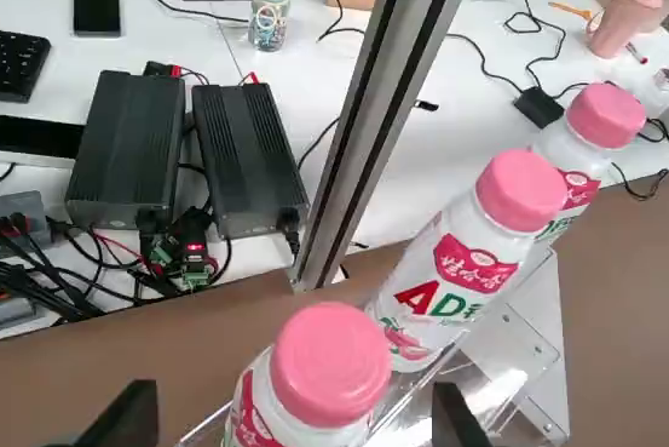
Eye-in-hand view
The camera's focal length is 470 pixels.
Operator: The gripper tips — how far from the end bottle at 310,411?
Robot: 9 millimeters
